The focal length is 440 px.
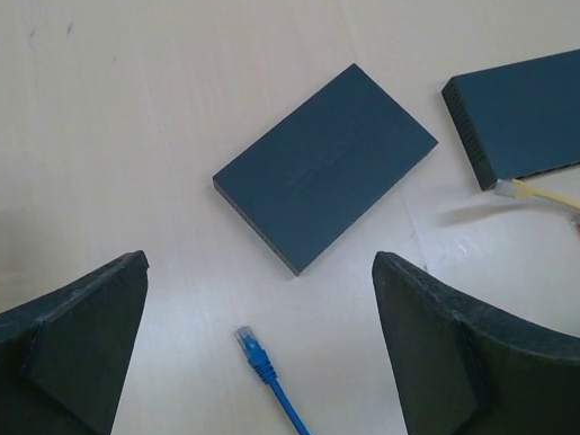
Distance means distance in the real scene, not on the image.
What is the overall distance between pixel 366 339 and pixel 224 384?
0.11m

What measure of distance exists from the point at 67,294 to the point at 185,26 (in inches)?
14.07

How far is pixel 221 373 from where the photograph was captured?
1.057ft

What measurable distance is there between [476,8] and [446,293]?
1.386ft

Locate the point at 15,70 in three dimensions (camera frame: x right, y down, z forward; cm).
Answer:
(-24.1, -12.9, 37.4)

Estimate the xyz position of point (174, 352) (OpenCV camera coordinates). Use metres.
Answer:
(-0.086, 0.099, 0.323)

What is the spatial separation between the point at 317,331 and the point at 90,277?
0.24 meters

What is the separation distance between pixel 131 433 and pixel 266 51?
0.33 metres

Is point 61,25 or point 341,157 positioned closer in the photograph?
point 341,157

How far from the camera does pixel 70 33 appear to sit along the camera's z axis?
388 millimetres

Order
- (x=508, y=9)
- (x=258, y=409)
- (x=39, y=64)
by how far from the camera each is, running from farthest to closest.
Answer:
(x=508, y=9)
(x=39, y=64)
(x=258, y=409)

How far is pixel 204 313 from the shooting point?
333 millimetres

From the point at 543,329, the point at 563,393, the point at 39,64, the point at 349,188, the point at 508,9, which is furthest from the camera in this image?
the point at 508,9

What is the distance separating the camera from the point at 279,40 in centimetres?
40.3

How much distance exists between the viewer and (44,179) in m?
0.35

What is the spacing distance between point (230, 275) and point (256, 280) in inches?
0.80

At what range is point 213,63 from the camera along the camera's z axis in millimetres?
391

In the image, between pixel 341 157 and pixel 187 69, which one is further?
pixel 187 69

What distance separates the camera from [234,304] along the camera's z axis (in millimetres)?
336

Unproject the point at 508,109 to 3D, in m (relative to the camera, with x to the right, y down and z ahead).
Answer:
(0.185, -0.091, 0.375)

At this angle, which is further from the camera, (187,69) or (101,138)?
(187,69)

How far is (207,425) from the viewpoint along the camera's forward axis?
1.023 ft

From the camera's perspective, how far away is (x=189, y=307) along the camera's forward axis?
333 mm
